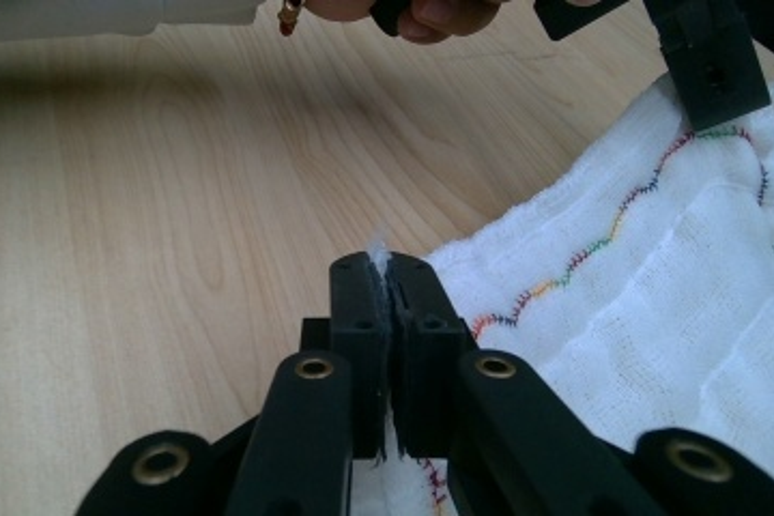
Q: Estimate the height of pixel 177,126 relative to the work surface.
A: It's 0.000 m up.
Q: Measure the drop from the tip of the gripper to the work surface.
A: I'd estimate 0.055 m.
